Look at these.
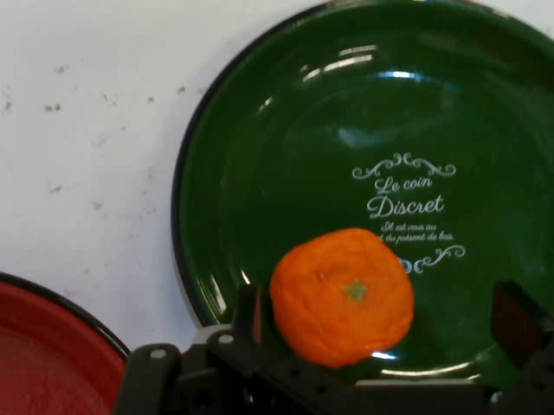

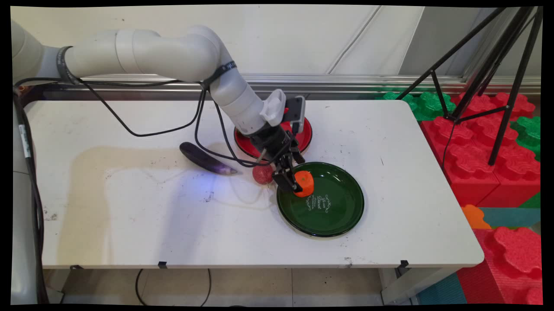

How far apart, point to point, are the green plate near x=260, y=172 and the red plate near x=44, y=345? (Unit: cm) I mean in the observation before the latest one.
13.2
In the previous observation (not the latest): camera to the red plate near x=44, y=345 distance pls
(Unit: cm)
24.2
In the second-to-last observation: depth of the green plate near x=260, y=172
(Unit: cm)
27.7
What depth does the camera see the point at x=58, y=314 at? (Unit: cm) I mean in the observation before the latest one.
22.9
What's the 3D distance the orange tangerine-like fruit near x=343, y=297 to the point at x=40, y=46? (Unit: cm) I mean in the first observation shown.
23.1
